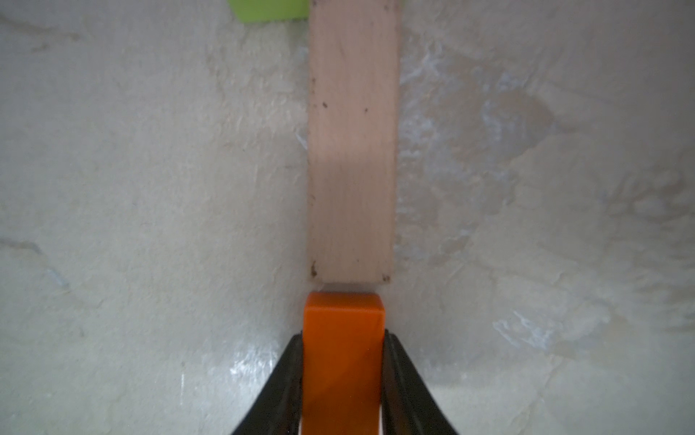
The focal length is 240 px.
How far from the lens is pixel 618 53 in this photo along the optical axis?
9.3cm

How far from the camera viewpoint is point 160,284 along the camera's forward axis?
9.7 centimetres

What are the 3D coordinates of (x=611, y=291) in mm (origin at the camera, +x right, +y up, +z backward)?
(109, -28, -99)

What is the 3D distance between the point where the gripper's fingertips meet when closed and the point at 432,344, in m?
0.037

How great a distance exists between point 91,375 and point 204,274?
6.2cm

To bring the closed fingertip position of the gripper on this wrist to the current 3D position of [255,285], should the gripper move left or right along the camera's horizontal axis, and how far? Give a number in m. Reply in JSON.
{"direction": "left", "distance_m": 0.036}

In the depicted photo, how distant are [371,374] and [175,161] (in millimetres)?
103

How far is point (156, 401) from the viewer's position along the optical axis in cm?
10.1

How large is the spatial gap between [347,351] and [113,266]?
0.318ft

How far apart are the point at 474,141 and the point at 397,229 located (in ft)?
0.141

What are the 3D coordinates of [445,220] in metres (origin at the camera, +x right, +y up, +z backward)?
(0.041, -0.002, -0.097)

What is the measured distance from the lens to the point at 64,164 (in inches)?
3.67

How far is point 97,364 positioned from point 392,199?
0.440 ft

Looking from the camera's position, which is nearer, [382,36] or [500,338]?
[382,36]

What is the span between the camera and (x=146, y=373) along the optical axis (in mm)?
100

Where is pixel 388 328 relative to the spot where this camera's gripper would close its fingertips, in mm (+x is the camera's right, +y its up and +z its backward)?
(18, 8, -5)

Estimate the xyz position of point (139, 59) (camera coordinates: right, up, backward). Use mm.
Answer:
(-76, 55, -91)

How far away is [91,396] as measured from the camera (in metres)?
0.101

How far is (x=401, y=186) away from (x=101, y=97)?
118 mm

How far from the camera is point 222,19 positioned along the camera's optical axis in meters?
0.090

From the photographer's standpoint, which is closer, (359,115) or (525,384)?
(359,115)

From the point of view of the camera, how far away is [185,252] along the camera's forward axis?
9.6cm

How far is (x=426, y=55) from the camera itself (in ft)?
0.301

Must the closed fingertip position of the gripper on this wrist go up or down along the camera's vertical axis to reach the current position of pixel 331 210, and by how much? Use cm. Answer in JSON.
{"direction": "up", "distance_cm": 5.3}
